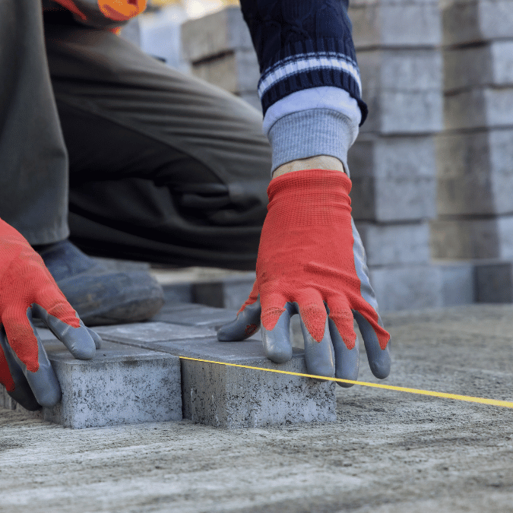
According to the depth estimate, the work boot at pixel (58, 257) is 1.48 metres from the camera.
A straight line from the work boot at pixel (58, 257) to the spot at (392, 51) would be 0.84 metres long.
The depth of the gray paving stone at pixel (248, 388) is 1.14 metres.
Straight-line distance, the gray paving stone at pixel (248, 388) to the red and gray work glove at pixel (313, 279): 0.12 metres.
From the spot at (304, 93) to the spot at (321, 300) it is 0.22 metres.
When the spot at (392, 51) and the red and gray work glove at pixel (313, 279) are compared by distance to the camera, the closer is the red and gray work glove at pixel (313, 279).
